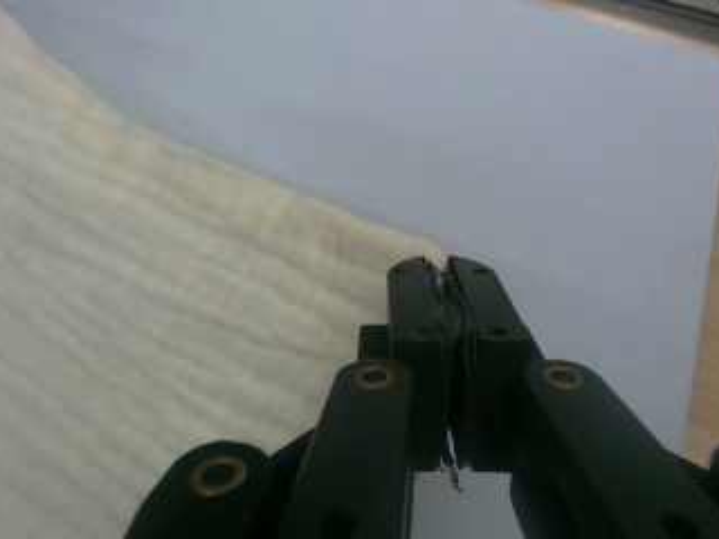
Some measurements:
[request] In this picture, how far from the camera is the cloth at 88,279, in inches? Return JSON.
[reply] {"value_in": 7}
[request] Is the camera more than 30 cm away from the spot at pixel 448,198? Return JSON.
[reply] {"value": false}
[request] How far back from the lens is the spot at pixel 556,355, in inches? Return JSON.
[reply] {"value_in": 6}
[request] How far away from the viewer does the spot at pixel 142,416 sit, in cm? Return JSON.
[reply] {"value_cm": 16}
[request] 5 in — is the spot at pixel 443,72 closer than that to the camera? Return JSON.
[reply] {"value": false}
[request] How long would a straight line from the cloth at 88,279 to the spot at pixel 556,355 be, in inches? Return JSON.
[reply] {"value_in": 6}
